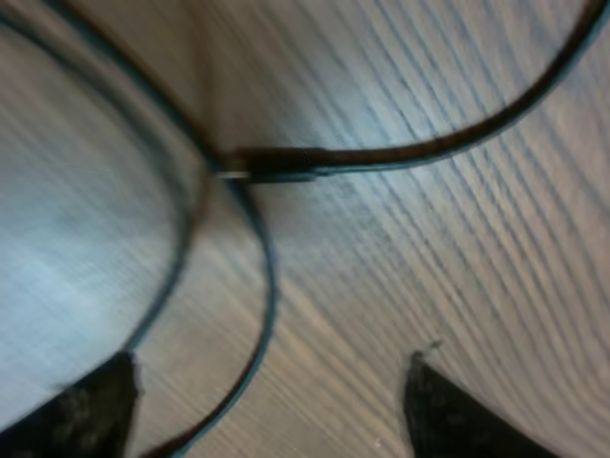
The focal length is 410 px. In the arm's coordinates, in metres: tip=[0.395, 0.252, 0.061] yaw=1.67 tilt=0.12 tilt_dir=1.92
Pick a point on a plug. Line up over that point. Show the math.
Plug: pixel (273, 166)
Spot straight below the gripper: (252, 247)
Error right in the picture ~ 0.007 m
Error up in the picture ~ 0.031 m
Picture right, in the arm's axes = (cos(yaw), sin(yaw)) = (cos(1.67), sin(1.67)) = (-0.099, 0.995)
Picture up, in the arm's axes = (-sin(yaw), cos(yaw)) = (-0.995, -0.099)
Move = error right * picture right + error up * picture up = 0.007 * (-0.099, 0.995) + 0.031 * (-0.995, -0.099) = (-0.032, 0.004) m
Goal = tip + move = (0.395, 0.252) + (-0.032, 0.004) = (0.363, 0.256) m
Length of the move = sqrt((-0.032)**2 + 0.004**2) = 0.032 m
Lined up before the move (within 0.02 m)? 0.032 >= 0.02, so no
